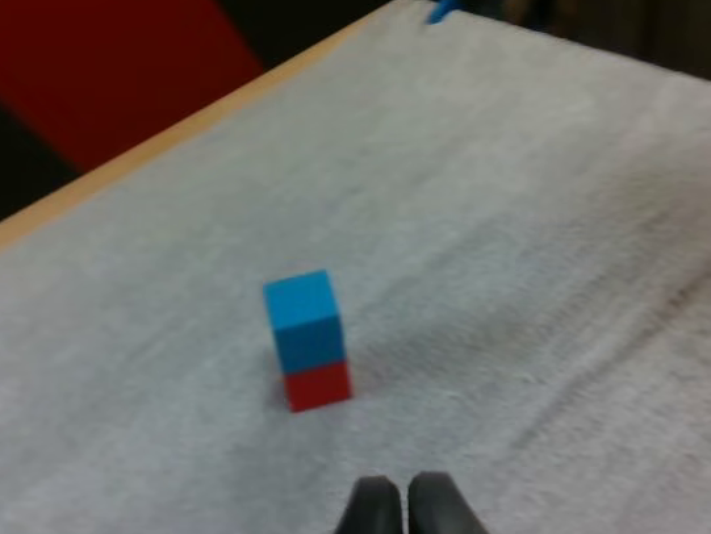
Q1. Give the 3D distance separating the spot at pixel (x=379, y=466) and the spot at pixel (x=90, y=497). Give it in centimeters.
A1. I'd say 17.1 cm.

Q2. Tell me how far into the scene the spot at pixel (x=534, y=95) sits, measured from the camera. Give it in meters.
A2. I'd say 0.730 m.

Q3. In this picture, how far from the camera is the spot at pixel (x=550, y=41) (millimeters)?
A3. Somewhere near 799 mm.

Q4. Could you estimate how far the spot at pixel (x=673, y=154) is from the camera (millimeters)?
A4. That's 636 mm.

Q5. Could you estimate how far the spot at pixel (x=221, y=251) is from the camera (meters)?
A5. Roughly 0.626 m from the viewpoint.

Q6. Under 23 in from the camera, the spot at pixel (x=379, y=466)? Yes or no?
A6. yes

